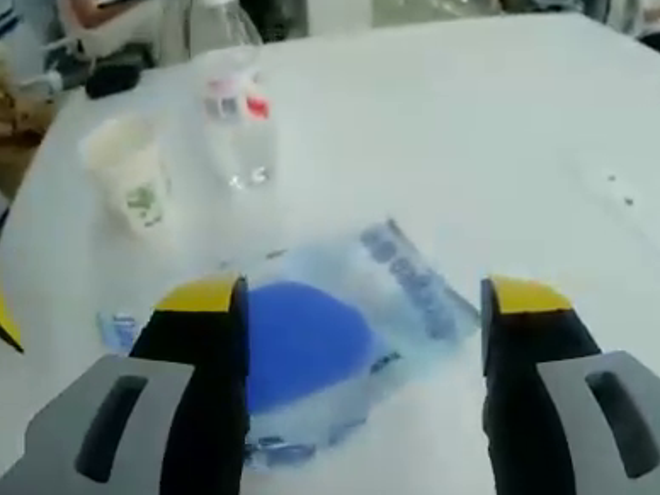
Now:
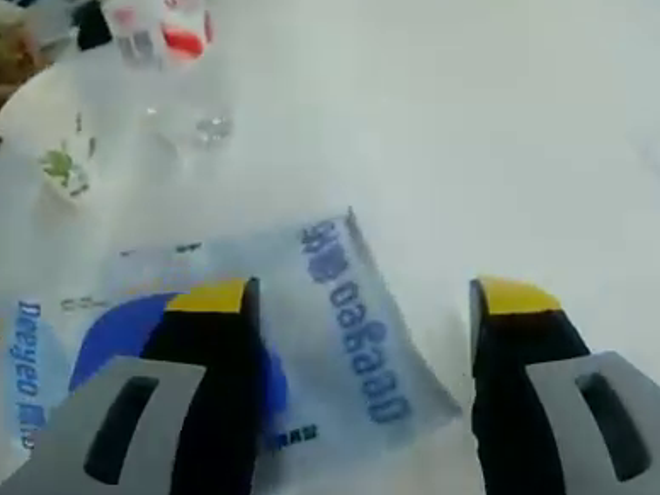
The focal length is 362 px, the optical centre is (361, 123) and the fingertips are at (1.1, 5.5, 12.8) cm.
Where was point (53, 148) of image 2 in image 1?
[141, 185]
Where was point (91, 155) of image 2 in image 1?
[168, 191]
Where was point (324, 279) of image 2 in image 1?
[382, 261]
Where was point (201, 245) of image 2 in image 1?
[286, 252]
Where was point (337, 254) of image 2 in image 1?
[388, 245]
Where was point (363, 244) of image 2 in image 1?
[405, 237]
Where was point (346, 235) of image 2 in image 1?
[391, 233]
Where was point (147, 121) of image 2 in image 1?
[210, 165]
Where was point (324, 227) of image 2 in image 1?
[374, 230]
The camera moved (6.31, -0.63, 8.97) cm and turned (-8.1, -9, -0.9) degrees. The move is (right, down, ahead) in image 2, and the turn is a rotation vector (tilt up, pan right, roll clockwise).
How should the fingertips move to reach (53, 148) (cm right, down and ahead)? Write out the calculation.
Match in image 1: (141, 185)
Lens distortion: too large to triangulate
Estimated depth ≈ 15.4 cm
Right of the camera ≈ -18.0 cm
Down from the camera ≈ 1.5 cm
From the fingertips = (right, down, depth) - fingertips = (-18.0, 1.5, 15.4) - (1.1, 5.5, 12.8) = (-19.1, -4.0, 2.6) cm
Would closing now pinch that exact spot? no
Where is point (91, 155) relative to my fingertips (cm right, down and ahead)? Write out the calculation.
Match in image 1: (168, 191)
Lens distortion: too large to triangulate
Estimated depth ≈ 18.2 cm
Right of the camera ≈ -17.2 cm
Down from the camera ≈ 2.0 cm
From the fingertips = (right, down, depth) - fingertips = (-17.2, 2.0, 18.2) - (1.1, 5.5, 12.8) = (-18.3, -3.5, 5.4) cm
Would closing now pinch that exact spot? no
